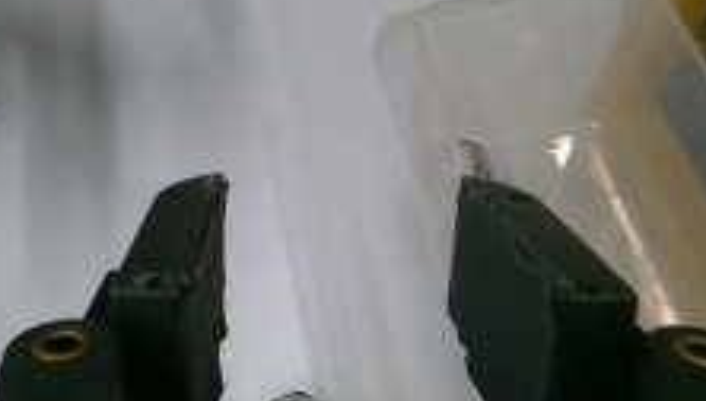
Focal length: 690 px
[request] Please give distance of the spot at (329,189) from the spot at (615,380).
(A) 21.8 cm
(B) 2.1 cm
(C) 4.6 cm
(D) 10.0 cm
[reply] A
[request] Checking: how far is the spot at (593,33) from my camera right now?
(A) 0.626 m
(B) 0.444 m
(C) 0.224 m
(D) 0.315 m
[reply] C
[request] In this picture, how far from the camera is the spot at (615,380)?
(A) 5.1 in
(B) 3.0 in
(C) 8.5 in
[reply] B
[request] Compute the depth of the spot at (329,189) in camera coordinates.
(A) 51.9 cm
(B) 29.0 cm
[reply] B
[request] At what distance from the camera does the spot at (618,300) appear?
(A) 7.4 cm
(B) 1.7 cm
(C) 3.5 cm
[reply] A
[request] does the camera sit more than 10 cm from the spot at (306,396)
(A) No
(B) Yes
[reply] B
